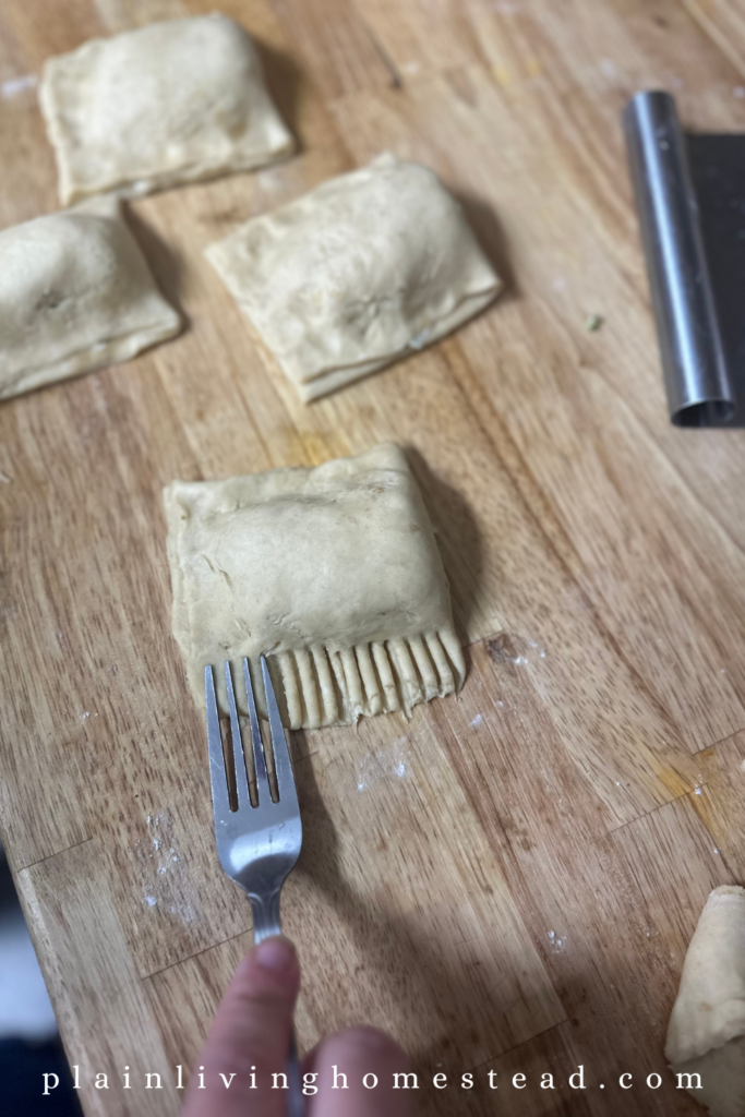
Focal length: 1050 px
Do you know how wide the fork tine at 278,741 is? Tell me briefly. Maybe 0.4 centimetres.
Looking at the picture, what's the actual width of the uncooked pastry square at 357,273? Tell me briefly. About 8.2 centimetres, judging by the image.
Which has the lower depth value, the fork tine at 278,741 or the uncooked pastry square at 357,273? Tell me briefly. The fork tine, it seems.
